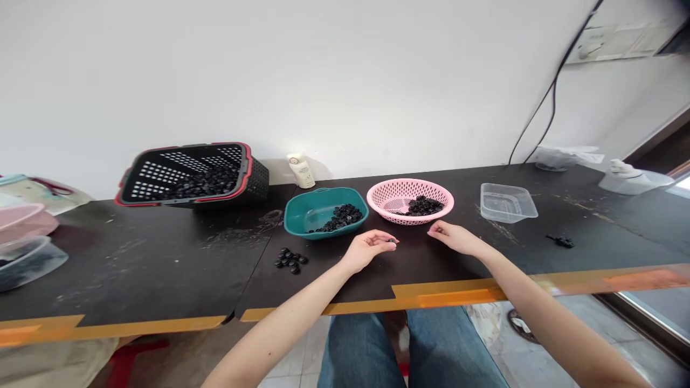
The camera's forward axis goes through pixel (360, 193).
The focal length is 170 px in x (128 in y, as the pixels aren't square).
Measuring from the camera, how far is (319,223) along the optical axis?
1.663ft

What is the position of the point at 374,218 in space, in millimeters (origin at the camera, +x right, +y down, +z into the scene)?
(49, 111, 581)

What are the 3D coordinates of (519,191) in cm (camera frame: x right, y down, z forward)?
(48.6, -1.0, 51.8)

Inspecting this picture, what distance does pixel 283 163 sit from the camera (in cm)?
74.4

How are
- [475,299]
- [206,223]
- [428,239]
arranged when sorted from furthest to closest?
[206,223], [428,239], [475,299]

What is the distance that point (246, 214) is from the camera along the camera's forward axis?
1.948ft

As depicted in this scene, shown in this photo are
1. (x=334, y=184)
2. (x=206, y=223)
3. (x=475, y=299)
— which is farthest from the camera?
(x=334, y=184)

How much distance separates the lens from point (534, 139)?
2.244 ft

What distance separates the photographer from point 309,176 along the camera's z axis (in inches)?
27.13

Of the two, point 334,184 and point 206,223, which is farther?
point 334,184

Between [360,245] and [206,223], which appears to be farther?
[206,223]

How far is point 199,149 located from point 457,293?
86.5 centimetres

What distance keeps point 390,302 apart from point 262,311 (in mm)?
246

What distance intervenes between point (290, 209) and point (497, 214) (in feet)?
1.914

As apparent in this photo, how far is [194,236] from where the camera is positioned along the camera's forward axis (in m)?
0.520

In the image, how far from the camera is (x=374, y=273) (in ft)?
1.219

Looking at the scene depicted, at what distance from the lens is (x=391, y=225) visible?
53.1cm

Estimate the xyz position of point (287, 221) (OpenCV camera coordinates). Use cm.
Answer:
(-18.1, 9.2, 42.6)

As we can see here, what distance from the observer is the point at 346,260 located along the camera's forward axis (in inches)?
13.06

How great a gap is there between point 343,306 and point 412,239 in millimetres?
251

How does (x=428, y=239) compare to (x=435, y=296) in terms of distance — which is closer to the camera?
(x=435, y=296)

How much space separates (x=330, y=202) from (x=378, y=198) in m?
0.159

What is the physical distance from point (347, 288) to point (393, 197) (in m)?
0.374
